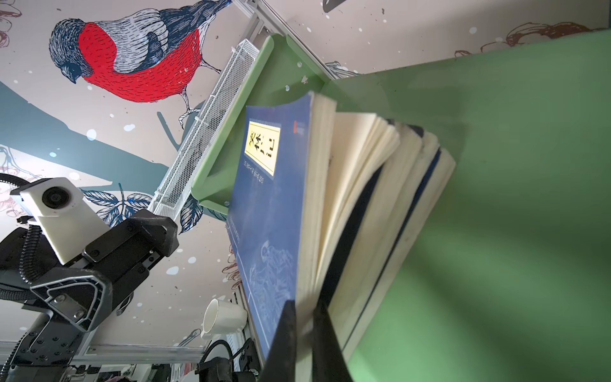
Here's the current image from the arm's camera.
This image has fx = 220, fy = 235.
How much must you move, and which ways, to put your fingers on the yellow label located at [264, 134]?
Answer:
29 millimetres left, 47 millimetres up, 104 millimetres forward
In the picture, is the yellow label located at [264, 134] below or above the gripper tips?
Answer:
above
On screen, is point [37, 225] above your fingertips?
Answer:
yes
